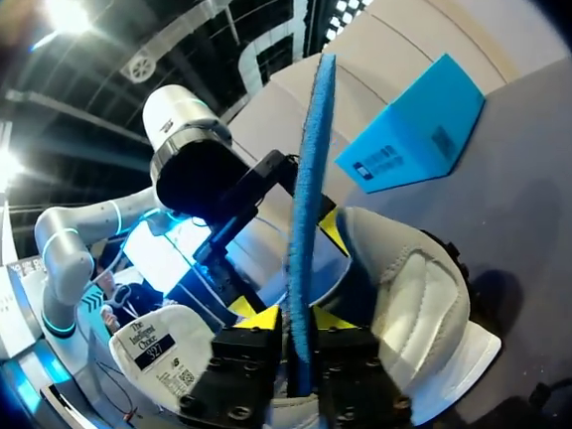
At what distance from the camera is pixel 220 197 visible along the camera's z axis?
18.2cm

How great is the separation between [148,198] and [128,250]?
1434mm

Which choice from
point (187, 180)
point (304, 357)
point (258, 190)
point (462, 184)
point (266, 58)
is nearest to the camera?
point (304, 357)

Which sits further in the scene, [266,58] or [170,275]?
[266,58]

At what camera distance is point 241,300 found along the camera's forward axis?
165mm

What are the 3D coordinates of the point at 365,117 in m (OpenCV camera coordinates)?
(0.738, -0.931, 1.728)

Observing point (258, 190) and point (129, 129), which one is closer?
point (258, 190)

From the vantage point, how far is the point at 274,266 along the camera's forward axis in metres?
2.033

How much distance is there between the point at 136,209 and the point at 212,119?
18.23 inches

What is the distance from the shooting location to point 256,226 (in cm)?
196.6

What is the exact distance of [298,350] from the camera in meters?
0.076

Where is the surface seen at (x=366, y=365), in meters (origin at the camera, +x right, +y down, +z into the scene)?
(0.029, 0.054, 0.056)

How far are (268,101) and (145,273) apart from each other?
6.241ft

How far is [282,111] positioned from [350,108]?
62.4 centimetres

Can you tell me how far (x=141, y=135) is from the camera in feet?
12.787

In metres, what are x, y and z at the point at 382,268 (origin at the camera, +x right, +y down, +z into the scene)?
(0.041, 0.023, 0.081)

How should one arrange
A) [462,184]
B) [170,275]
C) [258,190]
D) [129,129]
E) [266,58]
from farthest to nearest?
1. [266,58]
2. [129,129]
3. [170,275]
4. [462,184]
5. [258,190]

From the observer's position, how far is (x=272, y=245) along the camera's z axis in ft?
6.525

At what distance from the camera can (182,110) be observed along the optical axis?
213 millimetres

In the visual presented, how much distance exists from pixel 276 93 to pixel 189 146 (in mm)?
1896

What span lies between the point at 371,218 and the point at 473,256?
0.433 ft

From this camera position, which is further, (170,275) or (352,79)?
(352,79)

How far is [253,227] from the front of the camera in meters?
1.968
